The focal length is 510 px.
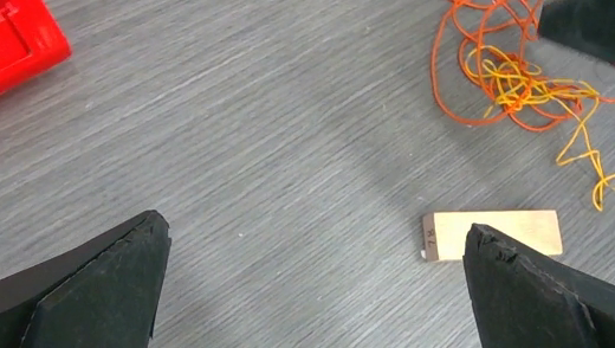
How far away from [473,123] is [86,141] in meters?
0.209

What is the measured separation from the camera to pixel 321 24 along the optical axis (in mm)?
291

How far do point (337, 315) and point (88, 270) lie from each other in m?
0.166

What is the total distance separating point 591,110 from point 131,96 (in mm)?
275

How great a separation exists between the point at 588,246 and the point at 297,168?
177mm

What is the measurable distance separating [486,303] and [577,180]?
8.36 inches

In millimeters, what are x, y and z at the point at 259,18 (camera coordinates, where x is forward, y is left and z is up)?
(283, 26, 86)

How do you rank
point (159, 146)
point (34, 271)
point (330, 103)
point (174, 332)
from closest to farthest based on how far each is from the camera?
1. point (34, 271)
2. point (174, 332)
3. point (159, 146)
4. point (330, 103)

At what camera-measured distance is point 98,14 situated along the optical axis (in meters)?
0.263

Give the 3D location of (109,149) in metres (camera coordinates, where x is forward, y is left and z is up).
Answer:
(0.247, 0.094, 0.012)

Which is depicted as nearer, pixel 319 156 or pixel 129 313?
pixel 129 313

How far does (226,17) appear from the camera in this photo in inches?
10.98

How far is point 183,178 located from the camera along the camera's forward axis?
0.251 m

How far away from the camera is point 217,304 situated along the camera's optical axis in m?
0.239

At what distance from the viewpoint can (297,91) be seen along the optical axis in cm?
27.6

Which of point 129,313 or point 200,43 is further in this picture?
point 200,43

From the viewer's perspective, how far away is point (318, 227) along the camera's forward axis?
25.9 cm

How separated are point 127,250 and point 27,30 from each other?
0.459 ft

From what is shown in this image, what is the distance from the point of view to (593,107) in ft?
1.048

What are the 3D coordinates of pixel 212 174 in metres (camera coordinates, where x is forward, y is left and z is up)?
(0.254, 0.047, 0.000)

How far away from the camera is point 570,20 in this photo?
180 millimetres

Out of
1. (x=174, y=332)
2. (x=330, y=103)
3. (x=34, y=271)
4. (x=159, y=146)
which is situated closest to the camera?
(x=34, y=271)
